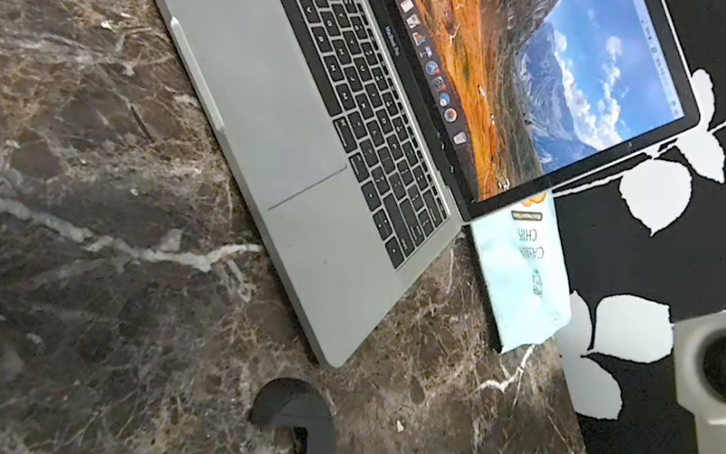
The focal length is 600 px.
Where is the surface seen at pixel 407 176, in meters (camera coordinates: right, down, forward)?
(0.034, -0.035, 0.434)

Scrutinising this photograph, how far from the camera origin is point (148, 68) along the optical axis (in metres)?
0.28

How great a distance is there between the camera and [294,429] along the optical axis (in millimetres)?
295

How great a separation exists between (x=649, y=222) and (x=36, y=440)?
0.61 metres

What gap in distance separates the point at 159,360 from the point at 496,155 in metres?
0.30

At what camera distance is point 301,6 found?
379mm

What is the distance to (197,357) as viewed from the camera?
265 mm

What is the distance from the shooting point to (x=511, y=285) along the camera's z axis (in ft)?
1.68

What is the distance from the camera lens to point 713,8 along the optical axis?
1.969 ft

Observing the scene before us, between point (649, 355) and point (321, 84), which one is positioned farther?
point (649, 355)

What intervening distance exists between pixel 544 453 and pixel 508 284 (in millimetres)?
141

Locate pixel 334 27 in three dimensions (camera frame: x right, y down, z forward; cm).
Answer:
(-1.7, -12.7, 40.5)

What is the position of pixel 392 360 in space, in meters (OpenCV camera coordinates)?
(0.021, 0.075, 0.375)

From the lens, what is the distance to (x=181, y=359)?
0.26 meters

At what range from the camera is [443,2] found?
45.0 cm

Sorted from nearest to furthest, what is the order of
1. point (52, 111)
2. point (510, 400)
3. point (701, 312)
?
point (52, 111), point (510, 400), point (701, 312)

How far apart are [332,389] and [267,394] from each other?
48 millimetres

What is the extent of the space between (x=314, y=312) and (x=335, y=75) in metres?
0.15

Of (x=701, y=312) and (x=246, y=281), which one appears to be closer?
(x=246, y=281)

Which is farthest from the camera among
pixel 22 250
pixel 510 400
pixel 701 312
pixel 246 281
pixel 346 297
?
pixel 701 312

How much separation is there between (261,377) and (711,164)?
54.6cm

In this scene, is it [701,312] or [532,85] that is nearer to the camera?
[532,85]

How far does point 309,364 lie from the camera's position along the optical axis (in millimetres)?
315
